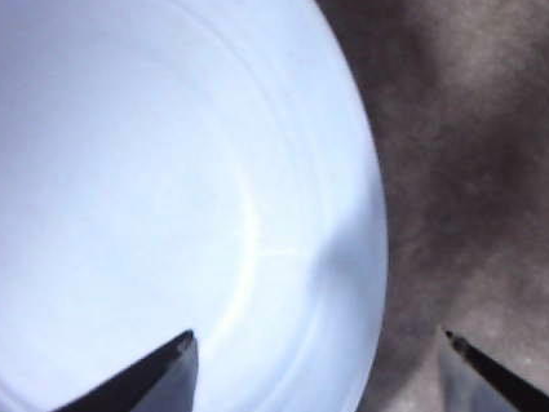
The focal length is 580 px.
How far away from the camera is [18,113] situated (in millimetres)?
191

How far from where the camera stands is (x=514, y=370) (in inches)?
5.61

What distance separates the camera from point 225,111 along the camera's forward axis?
0.535ft

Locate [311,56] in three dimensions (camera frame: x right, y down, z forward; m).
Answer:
(0.008, -0.033, 0.131)

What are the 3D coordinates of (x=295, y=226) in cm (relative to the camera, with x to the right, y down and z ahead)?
(0.6, 0.6, 16.0)

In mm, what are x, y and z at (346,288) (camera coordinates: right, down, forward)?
(18, 21, 142)

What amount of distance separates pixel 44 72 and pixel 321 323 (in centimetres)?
11.2

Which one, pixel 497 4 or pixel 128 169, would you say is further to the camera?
pixel 128 169

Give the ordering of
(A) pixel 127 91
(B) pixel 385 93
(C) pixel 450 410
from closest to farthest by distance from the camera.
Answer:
1. (C) pixel 450 410
2. (B) pixel 385 93
3. (A) pixel 127 91

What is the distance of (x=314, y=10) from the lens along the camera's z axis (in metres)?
0.124

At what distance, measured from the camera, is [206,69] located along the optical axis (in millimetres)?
163

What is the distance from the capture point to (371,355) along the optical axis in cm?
12.9

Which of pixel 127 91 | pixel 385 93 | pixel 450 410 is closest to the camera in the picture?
pixel 450 410

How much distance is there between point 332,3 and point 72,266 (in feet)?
0.376

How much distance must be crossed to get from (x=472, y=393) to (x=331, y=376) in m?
0.045

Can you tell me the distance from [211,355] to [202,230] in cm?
3.9

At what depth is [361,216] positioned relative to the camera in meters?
0.132

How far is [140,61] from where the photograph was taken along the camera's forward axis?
171 millimetres

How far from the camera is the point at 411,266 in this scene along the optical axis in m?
0.150

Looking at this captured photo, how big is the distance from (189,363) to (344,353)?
4.1cm

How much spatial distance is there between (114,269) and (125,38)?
0.227ft

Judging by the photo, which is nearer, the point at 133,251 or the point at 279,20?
the point at 279,20

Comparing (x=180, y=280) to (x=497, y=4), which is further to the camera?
(x=180, y=280)
